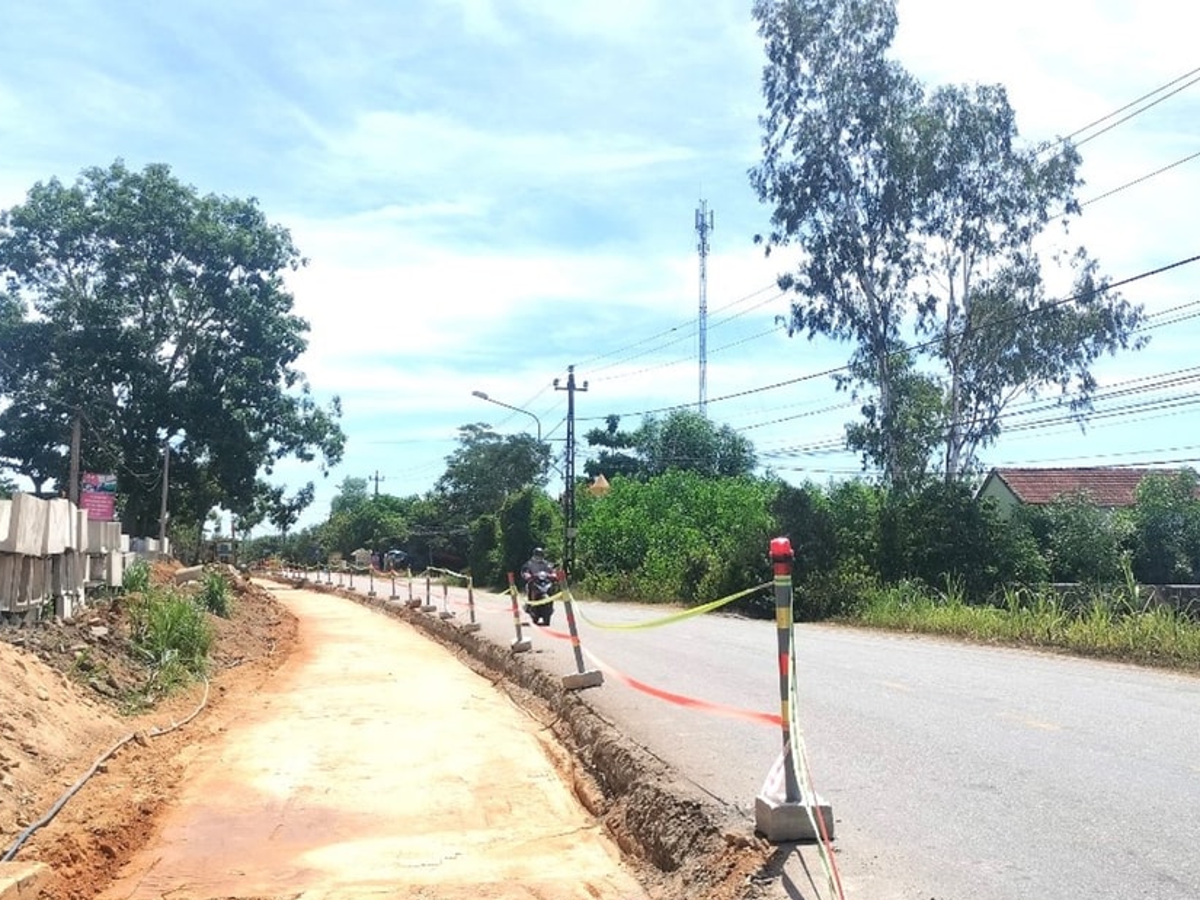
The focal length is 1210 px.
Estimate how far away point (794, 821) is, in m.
5.70
